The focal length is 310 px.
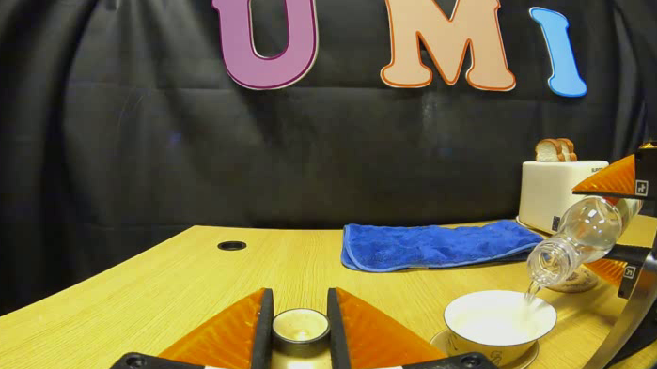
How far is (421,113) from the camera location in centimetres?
58.1

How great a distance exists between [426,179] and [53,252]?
0.764 meters

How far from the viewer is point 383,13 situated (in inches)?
21.18

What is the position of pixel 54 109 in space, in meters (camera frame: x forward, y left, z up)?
(0.340, 0.469, 0.136)

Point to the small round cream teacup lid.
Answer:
[300,330]

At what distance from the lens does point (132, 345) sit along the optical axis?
168 millimetres

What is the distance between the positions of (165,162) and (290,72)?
339 millimetres

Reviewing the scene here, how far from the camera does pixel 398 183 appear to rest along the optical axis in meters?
0.616

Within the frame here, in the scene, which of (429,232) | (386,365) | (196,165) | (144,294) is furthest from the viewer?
(196,165)

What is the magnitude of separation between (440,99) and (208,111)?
19.36 inches

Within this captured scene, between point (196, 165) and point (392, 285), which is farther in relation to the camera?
point (196, 165)

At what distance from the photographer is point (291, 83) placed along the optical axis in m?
0.546

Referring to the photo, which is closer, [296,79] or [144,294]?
[144,294]

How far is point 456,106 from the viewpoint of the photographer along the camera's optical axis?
22.55 inches

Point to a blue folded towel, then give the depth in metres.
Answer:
[433, 245], 0.430 metres

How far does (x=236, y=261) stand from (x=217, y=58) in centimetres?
47.8

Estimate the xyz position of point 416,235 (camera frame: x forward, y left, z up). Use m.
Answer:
(0.479, -0.147, -0.097)

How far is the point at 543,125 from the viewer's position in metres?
0.561

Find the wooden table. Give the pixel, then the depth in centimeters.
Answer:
[150,297], 26.2 centimeters

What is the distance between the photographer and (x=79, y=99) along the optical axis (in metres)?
0.388
